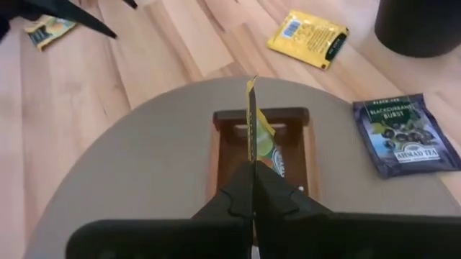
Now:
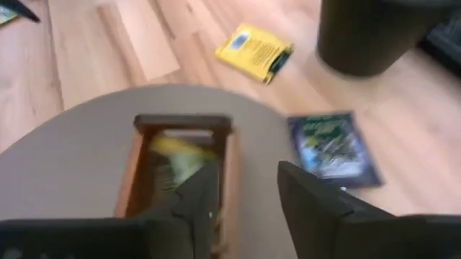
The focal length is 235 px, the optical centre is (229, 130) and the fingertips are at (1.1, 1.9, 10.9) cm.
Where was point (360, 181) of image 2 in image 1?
[438, 166]
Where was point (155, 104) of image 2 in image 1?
[215, 99]
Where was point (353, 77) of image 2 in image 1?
[418, 57]
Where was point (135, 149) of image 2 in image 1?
[214, 144]
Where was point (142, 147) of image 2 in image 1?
[220, 142]
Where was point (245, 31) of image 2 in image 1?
[296, 17]
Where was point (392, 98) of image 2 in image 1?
out of view
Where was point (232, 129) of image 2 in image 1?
[308, 120]
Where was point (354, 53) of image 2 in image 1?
[423, 32]
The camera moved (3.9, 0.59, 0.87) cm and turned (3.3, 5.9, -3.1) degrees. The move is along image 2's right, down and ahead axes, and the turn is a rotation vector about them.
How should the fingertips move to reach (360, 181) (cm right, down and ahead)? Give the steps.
In image 1: (438, 166)
Lens distortion: small
Without the rotation = (438, 166) rotated by (-3.3, -5.9, 3.1) degrees = (398, 186)
Disparity in x = 398 - 360 = 38 px
Pixels from centre = 398 - 229 = 169 px
Depth = (focal length * move right - pixels from centre * move ahead) / disparity = (235 * 3.9 - 169 * 0.87) / 38 = (916.5 - 147.03) / 38 = 769.47 / 38 = 20.2 cm
Right of the camera = (x - centre x) * depth / focal length = (360 - 229) * 20.2 / 235 = 11.3 cm
Down from the camera = (y - centre y) * depth / focal length = (181 - 130) * 20.2 / 235 = 4.4 cm
From the fingertips = (right, down, depth) - fingertips = (11.3, 4.4, 20.2) - (1.1, 1.9, 10.9) = (10.2, 2.5, 9.3) cm
Would the fingertips close on that exact spot? no
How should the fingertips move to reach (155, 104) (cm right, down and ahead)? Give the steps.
In image 1: (215, 99)
Lens distortion: small
Without the rotation = (215, 99) rotated by (-3.3, -5.9, 3.1) degrees = (192, 111)
Disparity in x = 192 - 155 = 37 px
Pixels from centre = 192 - 229 = -37 px
Depth = (focal length * move right - pixels from centre * move ahead) / disparity = (235 * 3.9 - (-37) * 0.87) / 37 = (916.5 - (-32.19)) / 37 = 948.69 / 37 = 25.6 cm
Right of the camera = (x - centre x) * depth / focal length = (155 - 229) * 25.6 / 235 = -8.1 cm
Down from the camera = (y - centre y) * depth / focal length = (104 - 130) * 25.6 / 235 = -2.8 cm
From the fingertips = (right, down, depth) - fingertips = (-8.1, -2.8, 25.6) - (1.1, 1.9, 10.9) = (-9.2, -4.7, 14.7) cm
Would the fingertips close on that exact spot? no
